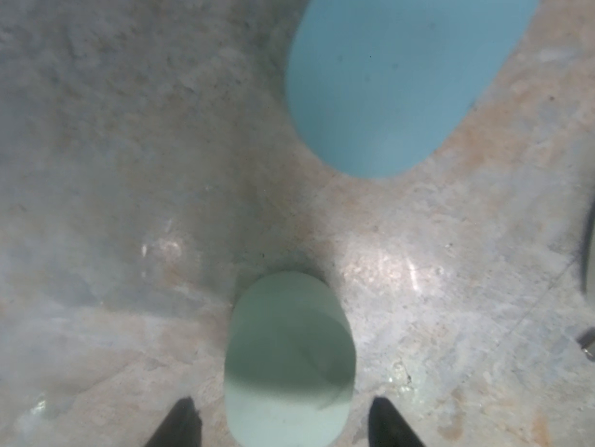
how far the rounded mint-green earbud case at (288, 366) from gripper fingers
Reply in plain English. Straight-line range from the fingertips to the rounded mint-green earbud case at (288, 366): 13mm.
